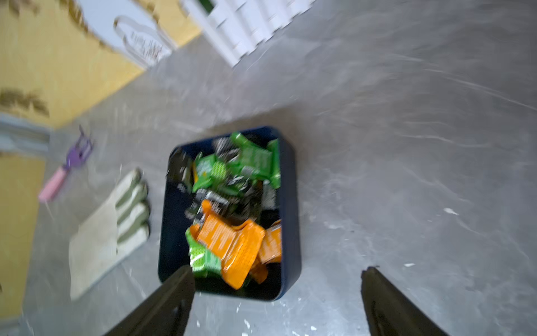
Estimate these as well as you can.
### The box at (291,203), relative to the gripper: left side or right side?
Easy: right.

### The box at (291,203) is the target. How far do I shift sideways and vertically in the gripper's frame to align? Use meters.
It's 0.023 m to the right and 0.054 m down in the gripper's frame.

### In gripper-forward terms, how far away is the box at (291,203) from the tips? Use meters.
Still 0.131 m.

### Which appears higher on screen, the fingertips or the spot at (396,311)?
The fingertips are higher in the frame.

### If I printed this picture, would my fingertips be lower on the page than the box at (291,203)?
Yes.

